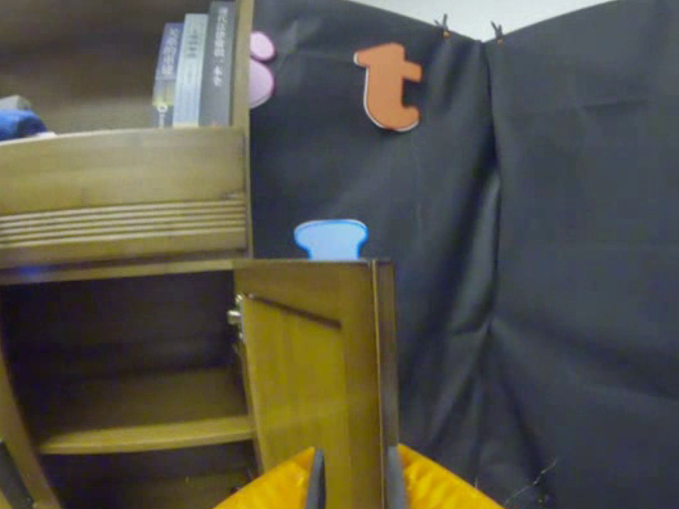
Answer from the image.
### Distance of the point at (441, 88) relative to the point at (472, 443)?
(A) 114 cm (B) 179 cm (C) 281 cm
(A)

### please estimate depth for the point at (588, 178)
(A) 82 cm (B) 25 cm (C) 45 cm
(A)

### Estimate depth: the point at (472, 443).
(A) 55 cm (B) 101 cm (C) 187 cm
(B)

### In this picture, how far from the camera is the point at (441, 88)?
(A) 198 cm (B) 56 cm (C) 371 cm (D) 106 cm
(D)

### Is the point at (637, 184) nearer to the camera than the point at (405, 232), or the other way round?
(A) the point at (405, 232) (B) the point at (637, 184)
(B)

